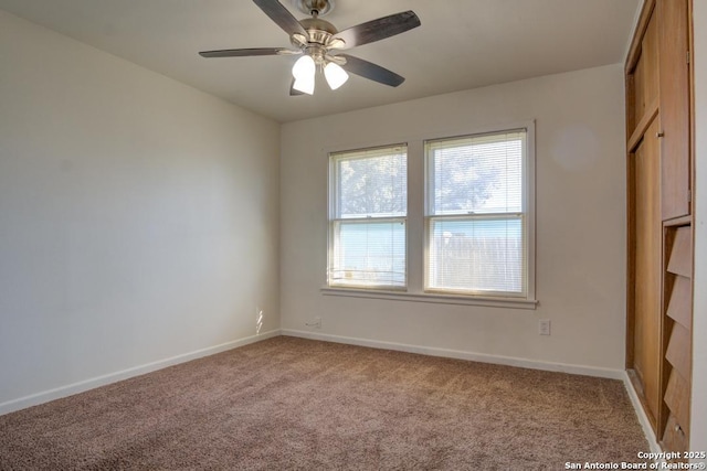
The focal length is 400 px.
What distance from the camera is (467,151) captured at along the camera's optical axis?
12.2ft

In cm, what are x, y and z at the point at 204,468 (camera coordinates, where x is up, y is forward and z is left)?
(-108, 188, 69)

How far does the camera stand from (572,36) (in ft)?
8.96

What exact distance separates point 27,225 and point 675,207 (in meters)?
3.53

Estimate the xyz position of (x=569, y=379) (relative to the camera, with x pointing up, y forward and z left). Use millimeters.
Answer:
(-1102, 3082, -1644)

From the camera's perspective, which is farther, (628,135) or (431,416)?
(628,135)

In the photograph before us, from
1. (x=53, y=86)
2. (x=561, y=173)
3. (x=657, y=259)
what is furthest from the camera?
(x=561, y=173)

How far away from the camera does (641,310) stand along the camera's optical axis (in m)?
2.66

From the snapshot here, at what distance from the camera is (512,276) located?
3518 millimetres

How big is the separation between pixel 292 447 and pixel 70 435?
123 cm

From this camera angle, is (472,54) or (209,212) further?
(209,212)

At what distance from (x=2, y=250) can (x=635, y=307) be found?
4190 millimetres

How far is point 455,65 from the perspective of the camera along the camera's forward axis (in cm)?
318

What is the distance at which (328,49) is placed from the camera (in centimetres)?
232

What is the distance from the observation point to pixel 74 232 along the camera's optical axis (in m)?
2.82

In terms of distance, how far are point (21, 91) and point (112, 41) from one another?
666mm

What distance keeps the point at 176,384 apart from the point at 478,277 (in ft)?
8.64

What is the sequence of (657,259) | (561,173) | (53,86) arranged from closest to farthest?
(657,259) → (53,86) → (561,173)

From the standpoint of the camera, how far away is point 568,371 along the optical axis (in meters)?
3.25

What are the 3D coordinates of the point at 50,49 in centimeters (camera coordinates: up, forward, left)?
(125, 270, 203)

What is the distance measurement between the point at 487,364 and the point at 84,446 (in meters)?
2.91

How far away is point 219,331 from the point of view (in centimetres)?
394

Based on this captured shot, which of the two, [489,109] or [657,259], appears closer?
[657,259]
